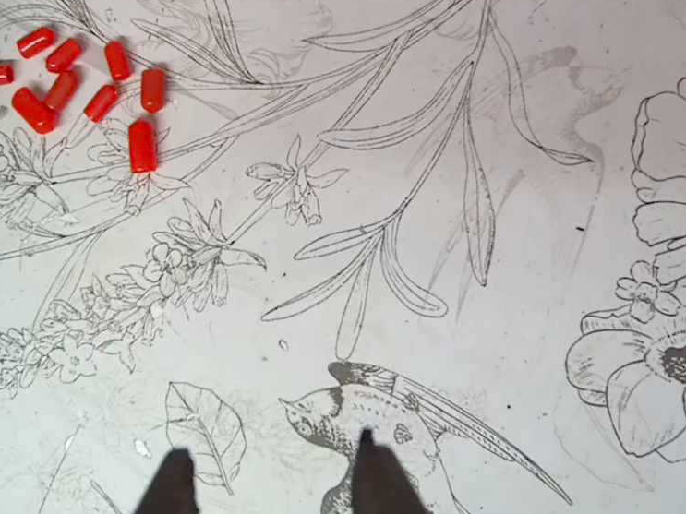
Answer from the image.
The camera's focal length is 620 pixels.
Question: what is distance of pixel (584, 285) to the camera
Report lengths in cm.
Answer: around 29.3 centimetres

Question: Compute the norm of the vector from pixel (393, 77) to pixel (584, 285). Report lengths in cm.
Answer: around 12.0 centimetres

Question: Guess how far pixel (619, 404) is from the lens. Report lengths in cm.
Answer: around 29.4 centimetres

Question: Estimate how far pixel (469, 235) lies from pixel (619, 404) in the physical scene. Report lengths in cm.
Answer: around 8.8 centimetres

